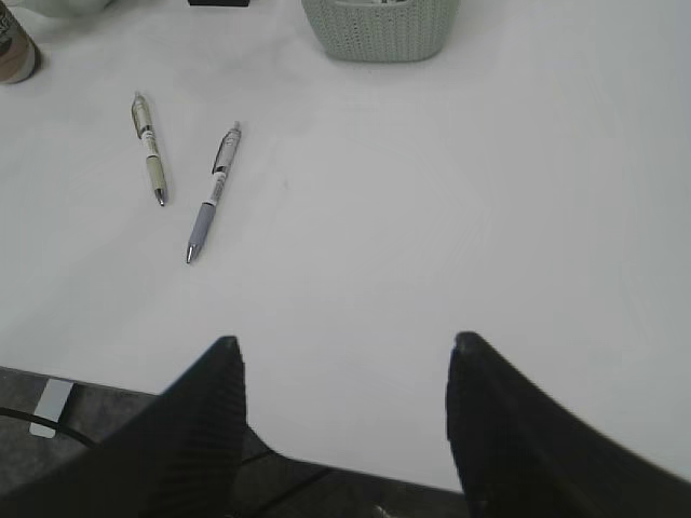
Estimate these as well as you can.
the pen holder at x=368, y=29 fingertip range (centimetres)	42
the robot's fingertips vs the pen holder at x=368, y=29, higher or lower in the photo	lower
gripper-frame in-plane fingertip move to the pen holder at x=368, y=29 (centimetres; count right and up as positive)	(3, 5)
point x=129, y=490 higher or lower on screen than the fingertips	lower
